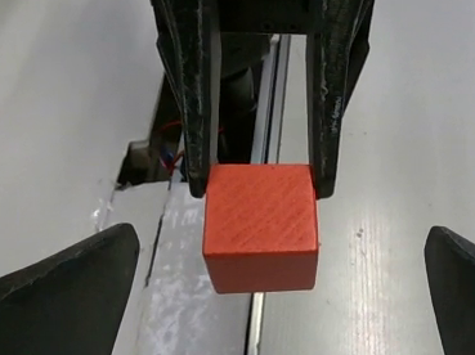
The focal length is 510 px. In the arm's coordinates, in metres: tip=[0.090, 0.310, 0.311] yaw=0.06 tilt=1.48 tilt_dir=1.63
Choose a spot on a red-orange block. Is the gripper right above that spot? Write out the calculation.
Red-orange block: at (259, 214)
Spot straight below the gripper: (278, 237)
Gap right in the image ~ -0.004 m
Gap up in the image ~ -0.002 m
Image right, in the arm's axes = (cos(yaw), sin(yaw)) = (cos(0.06), sin(0.06)) = (0.998, 0.060)
Image up, in the arm's axes = (-sin(yaw), cos(yaw)) = (-0.060, 0.998)
Move = gap right * image right + gap up * image up = -0.004 * (0.998, 0.060) + (-0.002) * (-0.060, 0.998) = (-0.004, -0.002) m
New position = tip + move = (0.090, 0.310) + (-0.004, -0.002) = (0.086, 0.308) m
Distance to move = sqrt((-0.004)**2 + (-0.002)**2) = 0.004 m
Lined up (within 0.02 m)? 0.004 < 0.02, so yes
